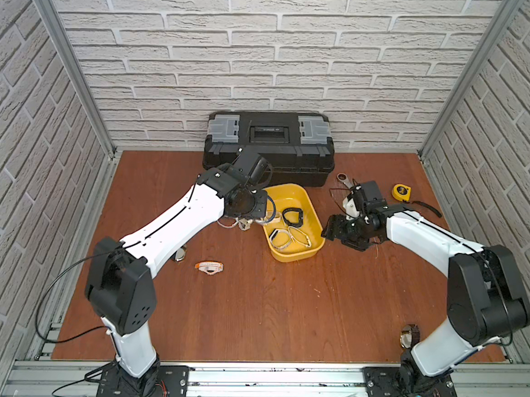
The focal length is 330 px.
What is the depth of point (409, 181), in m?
1.155
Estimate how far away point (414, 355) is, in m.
0.658
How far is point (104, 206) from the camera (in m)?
1.080
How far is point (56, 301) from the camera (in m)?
0.928
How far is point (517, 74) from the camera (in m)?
0.841
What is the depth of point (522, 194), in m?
0.820
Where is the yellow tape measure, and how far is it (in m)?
(403, 193), 1.085 m
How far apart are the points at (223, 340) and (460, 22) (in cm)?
105.4
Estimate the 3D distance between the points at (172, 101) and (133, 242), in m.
0.731
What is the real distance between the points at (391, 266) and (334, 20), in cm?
70.9
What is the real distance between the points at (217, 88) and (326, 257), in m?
0.631
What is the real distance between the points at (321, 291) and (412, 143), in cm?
70.3
